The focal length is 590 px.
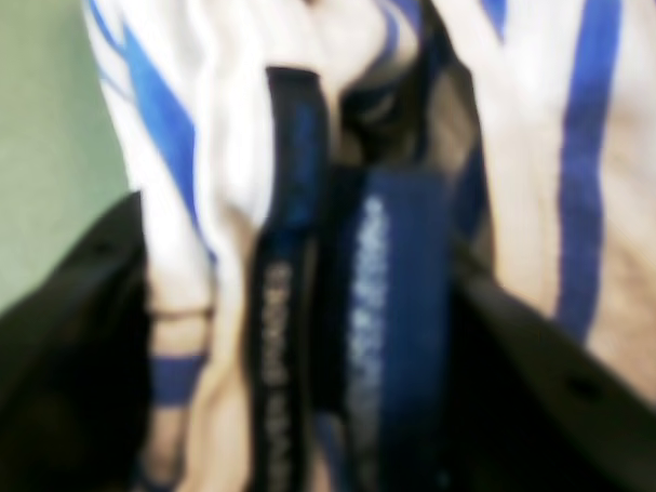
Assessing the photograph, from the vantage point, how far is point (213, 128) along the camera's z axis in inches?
3.20

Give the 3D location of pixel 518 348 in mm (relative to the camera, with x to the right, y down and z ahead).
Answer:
(23, 12, 76)

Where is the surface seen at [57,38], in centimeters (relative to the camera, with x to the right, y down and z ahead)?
(-6.7, -5.1, 13.7)

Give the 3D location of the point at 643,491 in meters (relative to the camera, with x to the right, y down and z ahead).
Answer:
(0.027, 0.021, 0.056)

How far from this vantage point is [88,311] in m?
0.078

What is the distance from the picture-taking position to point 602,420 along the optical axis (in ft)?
0.214

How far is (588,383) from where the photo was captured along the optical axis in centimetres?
7.1

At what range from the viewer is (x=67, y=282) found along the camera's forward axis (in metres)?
0.083

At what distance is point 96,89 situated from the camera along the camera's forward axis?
139 millimetres

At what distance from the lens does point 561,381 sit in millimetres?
71

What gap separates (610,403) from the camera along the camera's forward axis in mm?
68

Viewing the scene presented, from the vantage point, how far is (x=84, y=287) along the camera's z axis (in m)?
0.082
